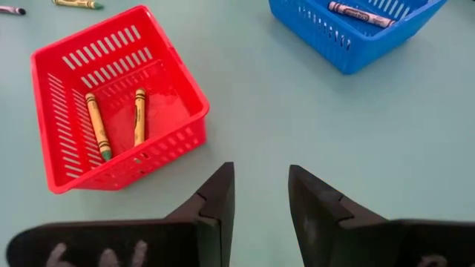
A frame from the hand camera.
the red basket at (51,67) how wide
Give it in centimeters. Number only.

11.4

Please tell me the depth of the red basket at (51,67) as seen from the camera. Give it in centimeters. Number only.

22.2

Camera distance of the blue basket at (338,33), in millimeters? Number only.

208

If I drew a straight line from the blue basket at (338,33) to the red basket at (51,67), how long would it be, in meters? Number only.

0.261

